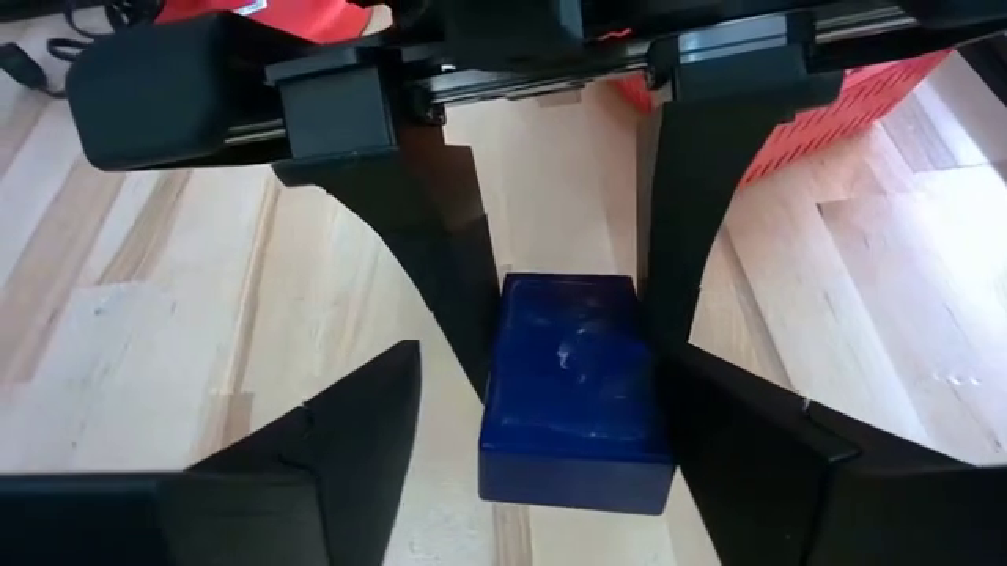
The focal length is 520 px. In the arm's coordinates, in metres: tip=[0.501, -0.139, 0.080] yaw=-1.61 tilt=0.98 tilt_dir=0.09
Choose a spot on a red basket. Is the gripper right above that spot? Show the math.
Red basket: pixel (878, 85)
Going straight down, the gripper lands at: (549, 366)
Offset right in the image ~ 0.129 m
Offset up in the image ~ 0.126 m
Image right, in the arm's axes = (cos(yaw), sin(yaw)) = (cos(-1.61), sin(-1.61)) = (-0.039, -0.999)
Image up, in the arm's axes = (-sin(yaw), cos(yaw)) = (0.999, -0.039)
Move = offset right * image right + offset up * image up = 0.129 * (-0.039, -0.999) + 0.126 * (0.999, -0.039) = (0.121, -0.134) m
Goal = tip + move = (0.501, -0.139) + (0.121, -0.134) = (0.622, -0.273) m
Distance to move = sqrt(0.121**2 + (-0.134)**2) = 0.181 m
Lined up (within 0.02 m)? 0.181 >= 0.02, so no
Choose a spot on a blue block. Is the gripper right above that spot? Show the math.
Blue block: pixel (575, 453)
Going straight down, the gripper lands at: (549, 366)
Offset right in the image ~ 0.005 m
Offset up in the image ~ -0.021 m
Image right, in the arm's axes = (cos(yaw), sin(yaw)) = (cos(-1.61), sin(-1.61)) = (-0.039, -0.999)
Image up, in the arm's axes = (-sin(yaw), cos(yaw)) = (0.999, -0.039)
Move = offset right * image right + offset up * image up = 0.005 * (-0.039, -0.999) + (-0.021) * (0.999, -0.039) = (-0.021, -0.004) m
Goal = tip + move = (0.501, -0.139) + (-0.021, -0.004) = (0.480, -0.143) m
Distance to move = sqrt((-0.021)**2 + (-0.004)**2) = 0.021 m
Lined up (within 0.02 m)? 0.021 >= 0.02, so no
